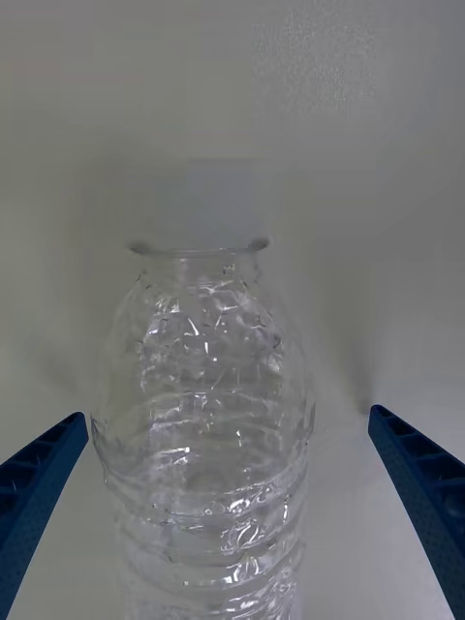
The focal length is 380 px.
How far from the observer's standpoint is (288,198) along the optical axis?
0.115 m

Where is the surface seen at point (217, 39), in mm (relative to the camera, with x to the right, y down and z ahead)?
(-4, -72, 100)

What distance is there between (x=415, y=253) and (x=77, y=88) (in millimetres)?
112

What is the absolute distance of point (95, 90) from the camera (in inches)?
4.22

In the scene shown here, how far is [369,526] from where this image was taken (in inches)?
6.44

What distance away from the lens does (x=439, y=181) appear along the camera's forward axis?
0.366 feet

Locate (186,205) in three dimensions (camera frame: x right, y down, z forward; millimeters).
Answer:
(-14, -33, 118)

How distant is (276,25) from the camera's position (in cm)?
9.9

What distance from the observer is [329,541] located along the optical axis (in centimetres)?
16.8

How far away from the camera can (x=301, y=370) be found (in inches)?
5.42

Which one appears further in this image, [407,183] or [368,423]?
[368,423]

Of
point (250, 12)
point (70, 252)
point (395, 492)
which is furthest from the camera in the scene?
point (395, 492)

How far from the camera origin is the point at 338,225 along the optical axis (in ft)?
0.386

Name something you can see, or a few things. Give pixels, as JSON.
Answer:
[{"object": "bottle", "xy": [208, 436]}]

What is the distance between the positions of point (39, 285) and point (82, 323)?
19 mm

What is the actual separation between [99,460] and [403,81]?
0.171 m

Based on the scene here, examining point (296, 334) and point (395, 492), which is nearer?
point (296, 334)

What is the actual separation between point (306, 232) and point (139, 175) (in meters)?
0.054
